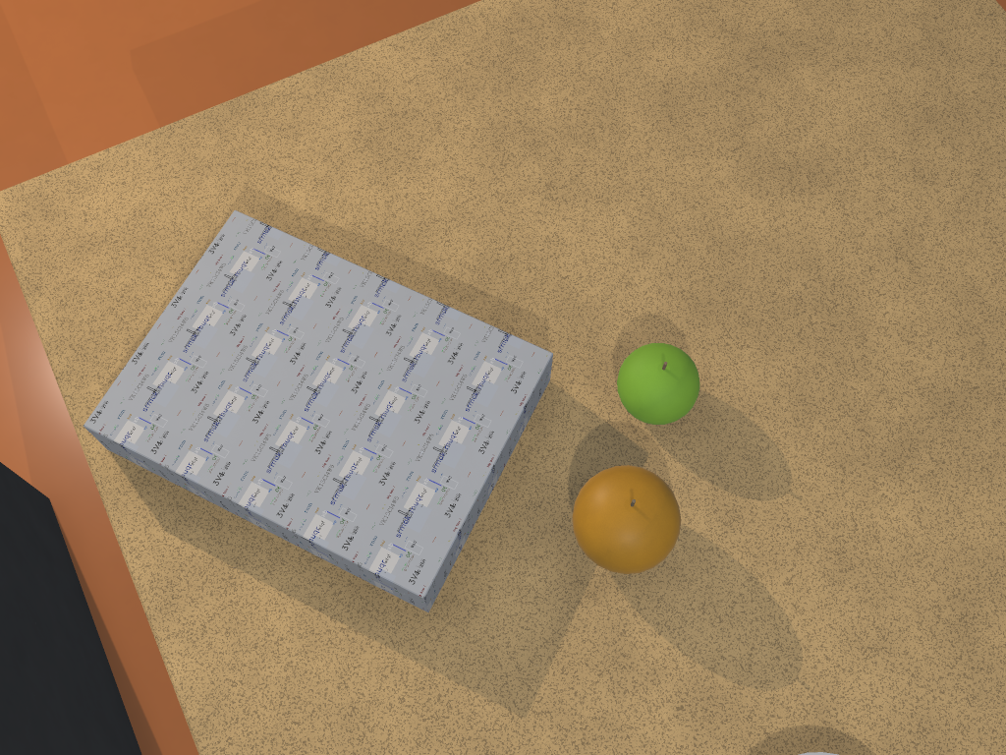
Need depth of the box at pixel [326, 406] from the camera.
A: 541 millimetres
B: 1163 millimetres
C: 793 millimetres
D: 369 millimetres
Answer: C
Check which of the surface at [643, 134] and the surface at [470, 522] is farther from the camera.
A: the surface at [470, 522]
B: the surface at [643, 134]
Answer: B
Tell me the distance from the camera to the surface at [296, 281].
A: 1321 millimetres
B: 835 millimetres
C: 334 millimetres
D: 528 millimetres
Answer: B
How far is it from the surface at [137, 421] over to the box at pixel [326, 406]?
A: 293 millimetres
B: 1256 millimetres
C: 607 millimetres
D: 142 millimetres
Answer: D
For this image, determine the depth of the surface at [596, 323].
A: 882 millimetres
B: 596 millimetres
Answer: A
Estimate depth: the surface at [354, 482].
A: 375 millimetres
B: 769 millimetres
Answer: B
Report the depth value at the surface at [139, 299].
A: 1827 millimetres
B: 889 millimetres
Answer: B
